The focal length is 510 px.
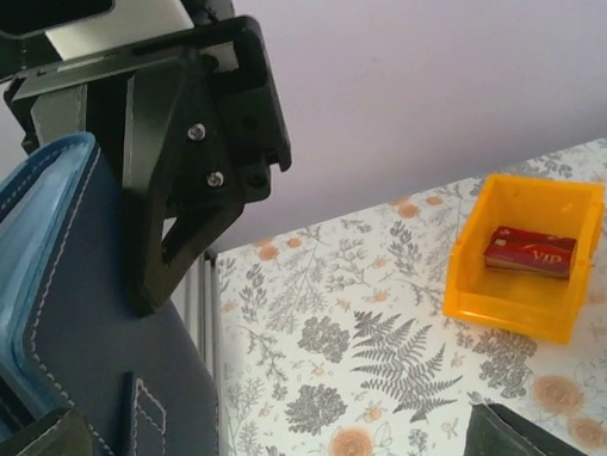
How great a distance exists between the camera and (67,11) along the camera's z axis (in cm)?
15.7

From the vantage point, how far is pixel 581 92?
0.75 meters

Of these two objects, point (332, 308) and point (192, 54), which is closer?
point (192, 54)

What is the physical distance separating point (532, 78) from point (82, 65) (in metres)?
0.68

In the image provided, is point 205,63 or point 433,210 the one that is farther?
point 433,210

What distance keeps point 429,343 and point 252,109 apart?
424 millimetres

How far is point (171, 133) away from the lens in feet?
0.52

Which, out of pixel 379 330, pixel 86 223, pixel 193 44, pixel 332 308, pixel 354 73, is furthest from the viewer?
pixel 354 73

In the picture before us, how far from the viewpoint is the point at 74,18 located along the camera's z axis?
15.9cm

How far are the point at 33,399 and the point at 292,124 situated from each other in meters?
0.63

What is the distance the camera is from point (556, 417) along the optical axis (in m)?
0.46

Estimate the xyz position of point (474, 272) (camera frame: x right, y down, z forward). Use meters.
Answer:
(0.189, 0.051, 0.582)

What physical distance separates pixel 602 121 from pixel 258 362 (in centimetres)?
61.2

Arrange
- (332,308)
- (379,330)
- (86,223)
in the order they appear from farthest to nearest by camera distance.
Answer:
(332,308) → (379,330) → (86,223)

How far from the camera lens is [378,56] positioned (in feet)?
2.18

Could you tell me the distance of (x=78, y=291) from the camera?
0.11 meters

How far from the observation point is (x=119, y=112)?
0.589ft

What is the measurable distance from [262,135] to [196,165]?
31mm

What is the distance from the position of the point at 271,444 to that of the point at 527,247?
1.178 ft

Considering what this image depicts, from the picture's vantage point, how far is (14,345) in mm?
85

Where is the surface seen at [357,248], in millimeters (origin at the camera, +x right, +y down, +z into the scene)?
(70, 29, 692)

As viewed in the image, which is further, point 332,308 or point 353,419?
point 332,308

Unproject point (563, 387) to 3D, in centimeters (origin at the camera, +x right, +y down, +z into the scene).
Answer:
(24.0, 14.8, 48.0)
